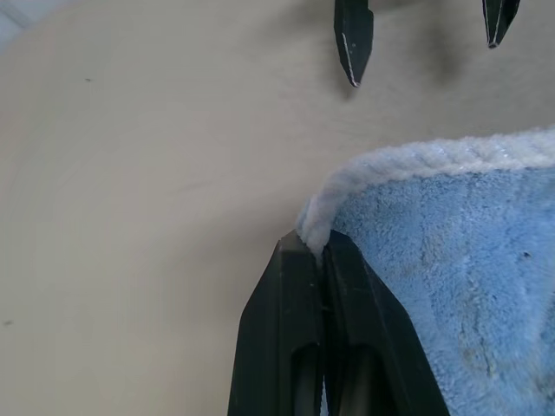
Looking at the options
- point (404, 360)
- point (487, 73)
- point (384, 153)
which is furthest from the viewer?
point (487, 73)

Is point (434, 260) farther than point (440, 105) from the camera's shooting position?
No

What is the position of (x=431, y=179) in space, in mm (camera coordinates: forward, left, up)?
(87, -39, 8)

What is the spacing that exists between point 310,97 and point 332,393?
202 mm

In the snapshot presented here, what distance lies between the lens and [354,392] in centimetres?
6.2

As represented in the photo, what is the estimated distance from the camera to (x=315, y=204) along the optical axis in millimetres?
81

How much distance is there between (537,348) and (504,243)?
29 mm

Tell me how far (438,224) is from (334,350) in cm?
5.1

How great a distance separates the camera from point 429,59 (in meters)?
0.204

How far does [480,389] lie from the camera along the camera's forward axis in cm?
9.1

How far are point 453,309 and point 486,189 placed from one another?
34 millimetres

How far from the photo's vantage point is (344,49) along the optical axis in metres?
0.197

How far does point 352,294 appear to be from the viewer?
0.220ft

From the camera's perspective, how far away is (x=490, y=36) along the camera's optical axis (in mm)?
161

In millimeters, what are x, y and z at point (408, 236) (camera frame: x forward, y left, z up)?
(95, -36, -8)

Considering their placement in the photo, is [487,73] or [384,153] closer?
[384,153]

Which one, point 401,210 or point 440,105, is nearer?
point 401,210

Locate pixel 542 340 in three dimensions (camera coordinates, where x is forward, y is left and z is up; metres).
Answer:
(0.090, -0.071, -0.035)

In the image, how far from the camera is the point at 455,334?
0.309 ft

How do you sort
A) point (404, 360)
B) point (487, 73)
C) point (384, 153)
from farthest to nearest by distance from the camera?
point (487, 73), point (384, 153), point (404, 360)

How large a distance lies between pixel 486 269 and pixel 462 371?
0.029 m

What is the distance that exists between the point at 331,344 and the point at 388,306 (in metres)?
0.013

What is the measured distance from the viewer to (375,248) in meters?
0.094
